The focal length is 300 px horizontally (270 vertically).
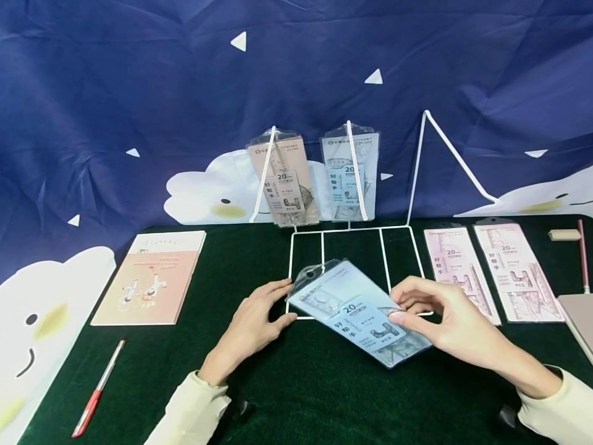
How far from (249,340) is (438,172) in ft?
1.410

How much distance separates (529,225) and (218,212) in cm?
65.5

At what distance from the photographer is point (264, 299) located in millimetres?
502

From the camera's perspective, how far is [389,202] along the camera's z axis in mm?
598

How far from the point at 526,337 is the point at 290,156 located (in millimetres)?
493

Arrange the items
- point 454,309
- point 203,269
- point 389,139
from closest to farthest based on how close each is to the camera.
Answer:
1. point 454,309
2. point 389,139
3. point 203,269

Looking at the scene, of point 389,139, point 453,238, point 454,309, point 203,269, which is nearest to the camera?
point 454,309

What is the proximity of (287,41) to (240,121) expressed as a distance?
136 mm

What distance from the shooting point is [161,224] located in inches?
31.29

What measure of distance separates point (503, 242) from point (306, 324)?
0.422 meters

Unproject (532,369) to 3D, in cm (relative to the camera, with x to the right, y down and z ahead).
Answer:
(24.6, 17.0, 29.1)

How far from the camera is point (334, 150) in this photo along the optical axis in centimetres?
45.8

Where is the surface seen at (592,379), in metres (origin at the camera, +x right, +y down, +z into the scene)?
(0.427, 0.252, 0.396)

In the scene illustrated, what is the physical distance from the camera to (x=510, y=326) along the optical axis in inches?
17.97

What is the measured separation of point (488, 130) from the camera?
412 mm

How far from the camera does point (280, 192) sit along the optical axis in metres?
0.524

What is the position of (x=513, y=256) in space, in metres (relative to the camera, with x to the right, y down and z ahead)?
(0.409, 0.070, 0.528)

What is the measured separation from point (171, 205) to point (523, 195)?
2.307 feet

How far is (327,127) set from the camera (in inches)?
18.23

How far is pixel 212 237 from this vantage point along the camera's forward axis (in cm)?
71.0

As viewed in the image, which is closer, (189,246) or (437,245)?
(437,245)

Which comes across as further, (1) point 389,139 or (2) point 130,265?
(2) point 130,265
